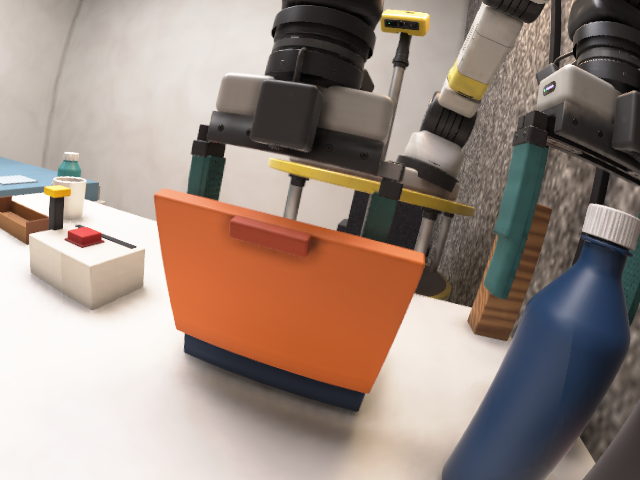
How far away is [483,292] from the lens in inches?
17.76

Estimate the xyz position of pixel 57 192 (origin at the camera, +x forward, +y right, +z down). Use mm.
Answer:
(307, -316, -57)

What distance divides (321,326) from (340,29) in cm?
18.0

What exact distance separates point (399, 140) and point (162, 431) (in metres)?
2.006

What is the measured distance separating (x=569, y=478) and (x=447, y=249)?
1.156 metres

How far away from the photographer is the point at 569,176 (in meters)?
0.449

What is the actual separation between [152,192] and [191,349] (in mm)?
2445

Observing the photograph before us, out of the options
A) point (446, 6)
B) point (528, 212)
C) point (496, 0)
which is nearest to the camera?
point (528, 212)

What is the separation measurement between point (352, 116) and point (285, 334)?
0.467ft

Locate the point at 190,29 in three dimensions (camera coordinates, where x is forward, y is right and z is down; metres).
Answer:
(2.054, -1.000, -1.625)

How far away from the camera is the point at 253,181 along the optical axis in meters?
2.166

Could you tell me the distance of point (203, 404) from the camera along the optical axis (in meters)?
0.212

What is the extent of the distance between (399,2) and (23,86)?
3.383 meters

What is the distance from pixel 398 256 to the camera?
0.531 feet

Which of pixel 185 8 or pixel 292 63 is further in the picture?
pixel 185 8

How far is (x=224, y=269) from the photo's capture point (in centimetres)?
19.6

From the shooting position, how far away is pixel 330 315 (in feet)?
0.628

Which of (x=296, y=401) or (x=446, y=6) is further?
(x=446, y=6)

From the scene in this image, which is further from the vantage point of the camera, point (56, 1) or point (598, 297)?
point (56, 1)

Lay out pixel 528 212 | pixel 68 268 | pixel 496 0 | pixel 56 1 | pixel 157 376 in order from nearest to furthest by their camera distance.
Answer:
pixel 528 212 < pixel 157 376 < pixel 68 268 < pixel 496 0 < pixel 56 1

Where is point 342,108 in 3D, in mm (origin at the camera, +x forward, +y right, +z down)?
(178, 13, -75)

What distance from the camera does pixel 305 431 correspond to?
0.211m

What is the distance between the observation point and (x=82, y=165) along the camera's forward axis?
2.460 metres
